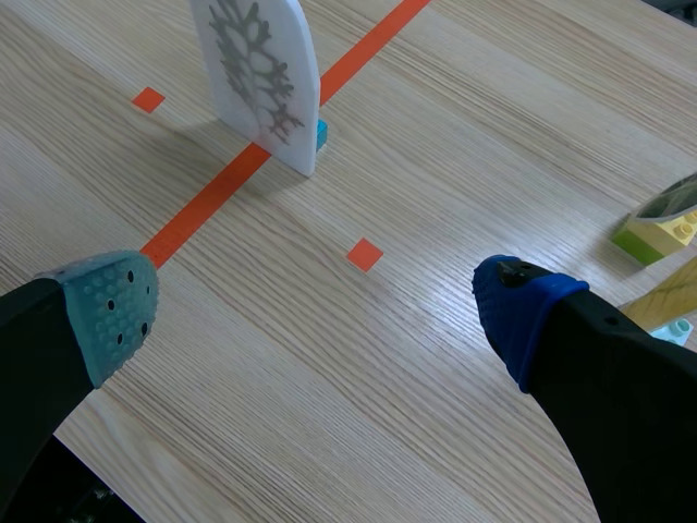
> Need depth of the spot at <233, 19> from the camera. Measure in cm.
23.9 centimeters.
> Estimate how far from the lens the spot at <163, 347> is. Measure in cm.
27.9 centimeters.
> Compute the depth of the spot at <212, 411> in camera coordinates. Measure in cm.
26.8 centimeters.
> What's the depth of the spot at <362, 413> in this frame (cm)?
27.6 centimeters.
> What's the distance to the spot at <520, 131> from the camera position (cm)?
37.4 centimeters.
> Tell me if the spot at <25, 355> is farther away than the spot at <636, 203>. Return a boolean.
False
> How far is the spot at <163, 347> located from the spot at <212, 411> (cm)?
5.4 centimeters.
